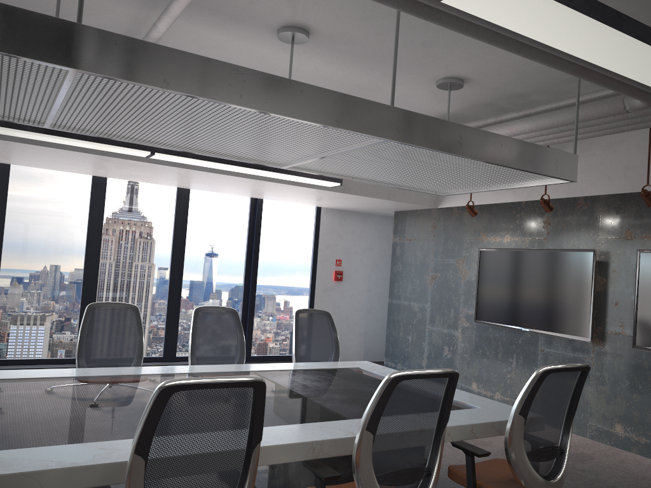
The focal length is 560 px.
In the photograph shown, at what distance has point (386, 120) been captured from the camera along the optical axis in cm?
313

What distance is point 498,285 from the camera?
22.5 feet

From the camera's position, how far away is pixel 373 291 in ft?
32.2

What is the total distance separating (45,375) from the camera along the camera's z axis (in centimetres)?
356

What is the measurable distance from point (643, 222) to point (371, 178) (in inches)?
114

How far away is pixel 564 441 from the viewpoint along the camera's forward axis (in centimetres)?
308

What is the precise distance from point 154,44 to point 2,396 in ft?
6.63

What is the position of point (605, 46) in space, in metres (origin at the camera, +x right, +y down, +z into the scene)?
(1.04, -0.73, 2.09)

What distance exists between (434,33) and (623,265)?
3182 mm

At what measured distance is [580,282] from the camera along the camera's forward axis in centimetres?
592

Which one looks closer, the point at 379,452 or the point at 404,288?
the point at 379,452

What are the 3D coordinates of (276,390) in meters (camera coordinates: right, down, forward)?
(-0.32, 0.95, 3.64)

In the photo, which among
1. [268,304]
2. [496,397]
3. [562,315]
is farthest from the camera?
[268,304]

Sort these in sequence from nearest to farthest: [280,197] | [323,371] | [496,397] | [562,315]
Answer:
[323,371] → [562,315] → [496,397] → [280,197]

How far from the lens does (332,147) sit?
11.5 ft

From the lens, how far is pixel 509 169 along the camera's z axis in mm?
3809

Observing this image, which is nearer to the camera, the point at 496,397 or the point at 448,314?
the point at 496,397

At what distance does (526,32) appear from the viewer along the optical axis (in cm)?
202

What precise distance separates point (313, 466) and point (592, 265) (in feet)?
14.3

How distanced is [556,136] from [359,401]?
285 centimetres

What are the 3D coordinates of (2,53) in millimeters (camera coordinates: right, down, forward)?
(-1248, -739, 2181)

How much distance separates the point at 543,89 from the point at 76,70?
4.26 metres
